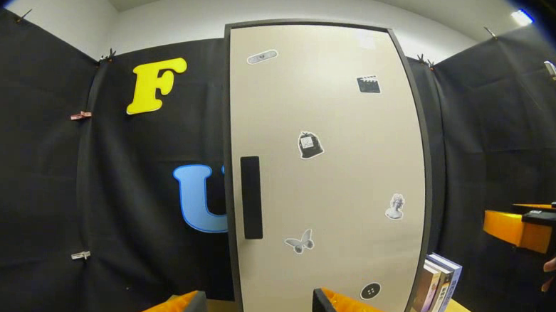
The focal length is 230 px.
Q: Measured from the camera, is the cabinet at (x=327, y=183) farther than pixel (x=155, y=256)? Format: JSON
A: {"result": false}
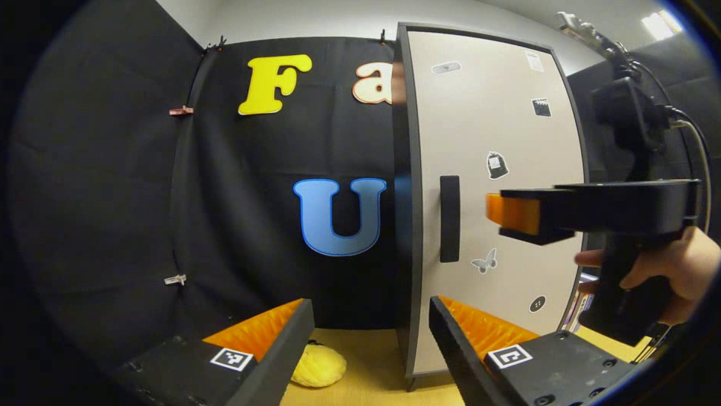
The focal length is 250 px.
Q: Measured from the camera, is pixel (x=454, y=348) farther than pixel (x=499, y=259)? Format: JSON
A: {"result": false}
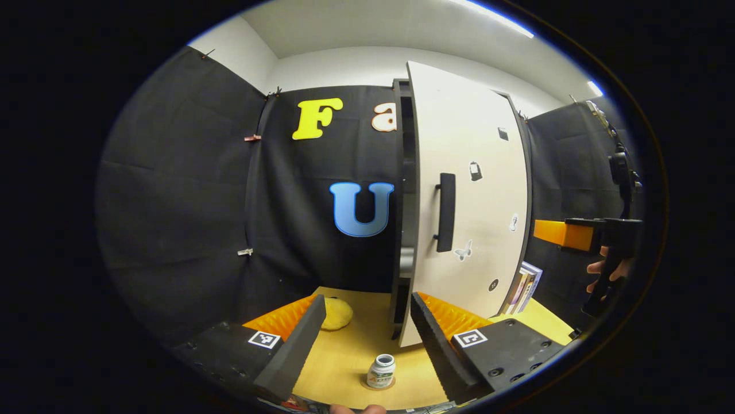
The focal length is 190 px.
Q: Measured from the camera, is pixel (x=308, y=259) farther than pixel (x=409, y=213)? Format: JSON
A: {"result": true}
